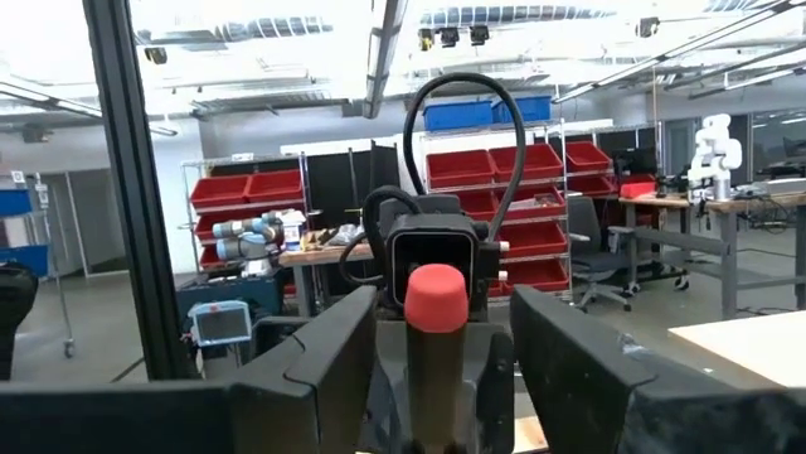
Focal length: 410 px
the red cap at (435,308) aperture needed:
15 mm
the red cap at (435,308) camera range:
100 mm
